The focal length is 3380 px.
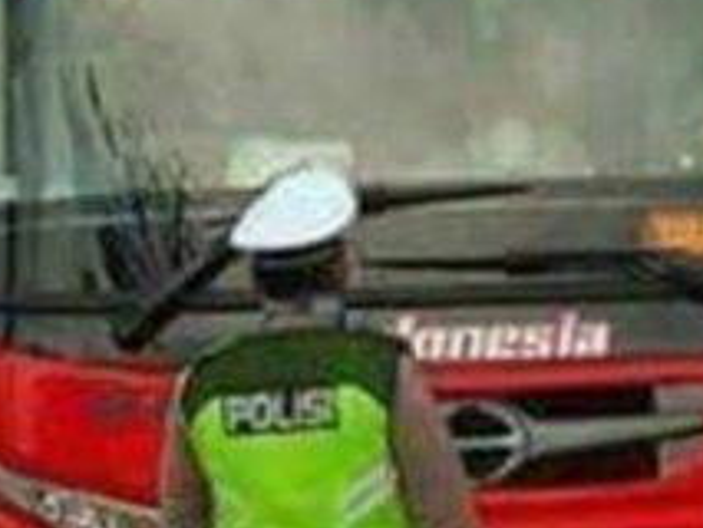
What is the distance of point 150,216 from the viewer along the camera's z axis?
7714mm

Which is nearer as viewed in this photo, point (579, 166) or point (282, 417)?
point (282, 417)

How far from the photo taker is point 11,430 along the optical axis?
7665 millimetres

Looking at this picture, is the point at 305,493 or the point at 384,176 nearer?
the point at 305,493

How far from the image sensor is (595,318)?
7432 mm

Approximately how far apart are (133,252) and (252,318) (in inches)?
16.3

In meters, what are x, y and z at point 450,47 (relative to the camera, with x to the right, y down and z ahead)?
(0.23, -0.50, 7.81)

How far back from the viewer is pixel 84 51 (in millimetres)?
7897

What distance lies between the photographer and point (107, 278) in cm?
767

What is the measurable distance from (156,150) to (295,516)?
1972mm

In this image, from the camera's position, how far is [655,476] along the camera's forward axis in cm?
740

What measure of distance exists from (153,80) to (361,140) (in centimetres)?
51

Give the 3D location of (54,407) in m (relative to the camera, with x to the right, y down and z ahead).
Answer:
(-0.66, 0.32, 7.55)

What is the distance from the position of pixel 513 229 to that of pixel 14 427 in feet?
3.95

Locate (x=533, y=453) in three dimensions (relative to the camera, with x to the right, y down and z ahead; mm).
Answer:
(397, 416, 7405)

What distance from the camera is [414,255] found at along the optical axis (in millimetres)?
7543

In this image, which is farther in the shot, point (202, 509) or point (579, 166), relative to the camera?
point (579, 166)

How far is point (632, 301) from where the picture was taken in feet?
24.5

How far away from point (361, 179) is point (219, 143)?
355mm

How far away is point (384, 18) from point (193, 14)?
0.44 metres

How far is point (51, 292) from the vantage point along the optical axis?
7.71 m
